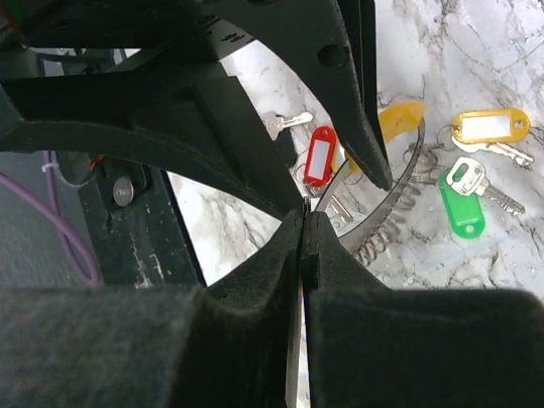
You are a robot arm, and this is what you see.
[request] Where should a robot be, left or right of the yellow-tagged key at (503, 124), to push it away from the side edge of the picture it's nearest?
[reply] right
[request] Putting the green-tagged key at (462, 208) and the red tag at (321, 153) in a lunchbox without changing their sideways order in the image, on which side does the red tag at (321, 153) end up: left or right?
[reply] left
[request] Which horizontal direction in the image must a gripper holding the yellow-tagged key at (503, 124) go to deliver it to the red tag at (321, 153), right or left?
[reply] left
